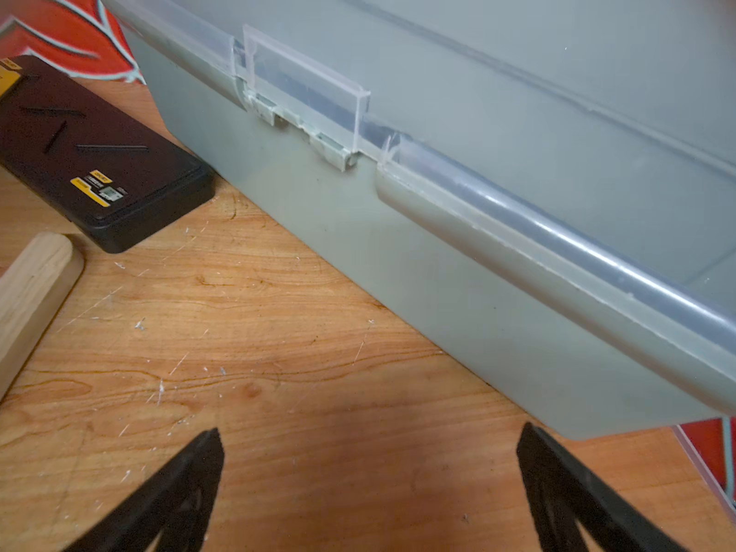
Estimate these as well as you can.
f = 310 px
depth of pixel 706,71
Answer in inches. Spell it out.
Three inches
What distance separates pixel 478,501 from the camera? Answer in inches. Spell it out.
Six inches
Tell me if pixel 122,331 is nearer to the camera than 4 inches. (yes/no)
No
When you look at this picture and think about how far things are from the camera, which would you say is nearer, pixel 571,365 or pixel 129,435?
Pixel 571,365
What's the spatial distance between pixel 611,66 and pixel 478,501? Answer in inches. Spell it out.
Seven inches
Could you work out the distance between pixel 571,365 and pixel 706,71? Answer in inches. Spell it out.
Four inches
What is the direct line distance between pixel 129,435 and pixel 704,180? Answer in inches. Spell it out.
Nine inches
